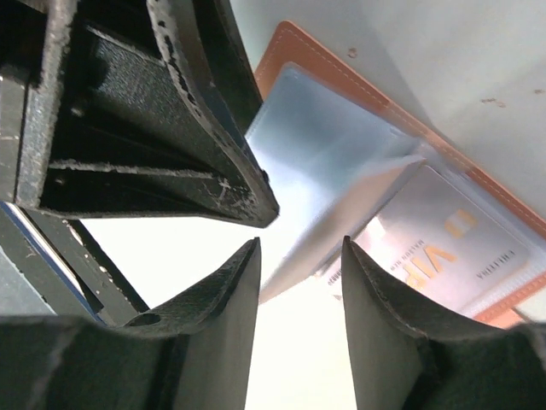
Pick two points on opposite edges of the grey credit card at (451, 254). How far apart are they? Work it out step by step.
True span: about 6.1 cm
Endpoints: (389, 202), (491, 287)
Span in the image = sqrt((491 - 389)^2 + (287 - 202)^2) = 133 px
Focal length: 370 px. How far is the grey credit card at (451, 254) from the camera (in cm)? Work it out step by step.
Depth = focal length * true span / span in the image = 370 * 6.1 / 133 = 17.0 cm
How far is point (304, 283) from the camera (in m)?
0.220
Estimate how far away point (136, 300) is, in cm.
30.3
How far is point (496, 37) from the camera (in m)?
0.130
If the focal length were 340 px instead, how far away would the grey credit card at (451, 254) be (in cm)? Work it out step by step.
Depth = focal length * true span / span in the image = 340 * 6.1 / 133 = 15.6 cm
